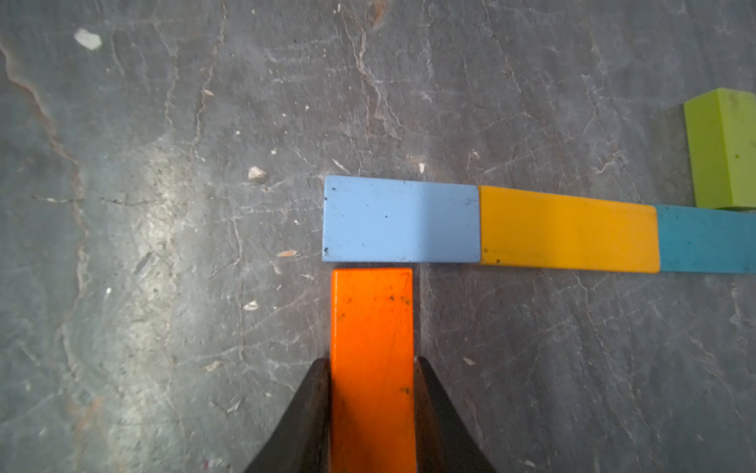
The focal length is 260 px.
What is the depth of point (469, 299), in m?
0.115
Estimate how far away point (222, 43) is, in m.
0.104
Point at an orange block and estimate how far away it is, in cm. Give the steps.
Location: (371, 294)
Edge pixels: (331, 370), (413, 370)
Apparent size = 413 - 331 = 82 px
Physical size ~ 2.8 cm
Depth = focal length * physical size / apparent size = 260 * 2.8 / 82 = 8.9 cm
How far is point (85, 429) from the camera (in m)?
0.084
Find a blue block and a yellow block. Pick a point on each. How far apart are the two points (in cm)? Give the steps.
Blue block: at (390, 220), depth ~ 9.6 cm
Yellow block: at (539, 230), depth ~ 10.8 cm
Difference in the image plane ~ 6.2 cm
Depth difference = 10.8 - 9.6 = 1.2 cm
Straight-line distance = sqrt(difference in the image plane**2 + depth difference**2) = sqrt(6.2**2 + 1.2**2) = 6.3 cm
